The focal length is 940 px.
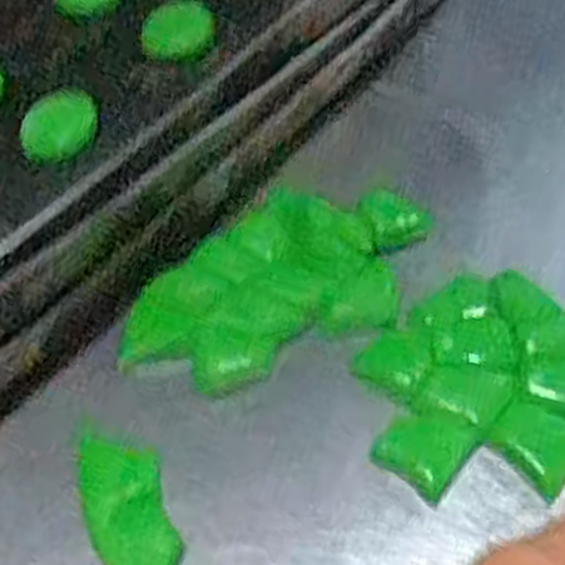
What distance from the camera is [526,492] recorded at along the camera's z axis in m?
0.56

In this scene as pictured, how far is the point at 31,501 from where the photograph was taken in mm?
582

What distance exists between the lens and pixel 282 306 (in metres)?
0.62

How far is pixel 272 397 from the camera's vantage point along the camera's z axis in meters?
0.60

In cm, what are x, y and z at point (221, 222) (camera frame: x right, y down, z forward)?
(-4.2, -4.2, 65.2)

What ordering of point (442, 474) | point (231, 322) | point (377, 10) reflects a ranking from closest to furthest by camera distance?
point (442, 474), point (231, 322), point (377, 10)

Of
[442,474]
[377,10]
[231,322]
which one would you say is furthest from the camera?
[377,10]

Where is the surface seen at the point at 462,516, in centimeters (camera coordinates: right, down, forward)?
(10.6, 13.7, 55.8)

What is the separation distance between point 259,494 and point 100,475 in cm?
9.8

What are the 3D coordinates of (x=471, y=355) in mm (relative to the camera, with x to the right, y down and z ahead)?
(120, 46, 597)

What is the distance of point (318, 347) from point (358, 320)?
3.3 cm

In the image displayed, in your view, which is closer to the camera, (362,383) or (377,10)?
(362,383)

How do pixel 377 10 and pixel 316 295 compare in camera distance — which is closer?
pixel 316 295

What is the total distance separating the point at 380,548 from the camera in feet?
1.82

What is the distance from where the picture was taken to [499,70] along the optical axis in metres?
0.73

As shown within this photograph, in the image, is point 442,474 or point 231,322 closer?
point 442,474

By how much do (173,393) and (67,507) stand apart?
93 millimetres

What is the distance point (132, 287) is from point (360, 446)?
0.602 feet

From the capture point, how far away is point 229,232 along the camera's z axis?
25.59 inches

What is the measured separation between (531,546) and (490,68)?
46.9 centimetres

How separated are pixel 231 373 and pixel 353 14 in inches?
11.57

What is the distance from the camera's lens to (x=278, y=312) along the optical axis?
2.045 feet

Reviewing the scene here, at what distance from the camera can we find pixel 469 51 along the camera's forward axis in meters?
0.72
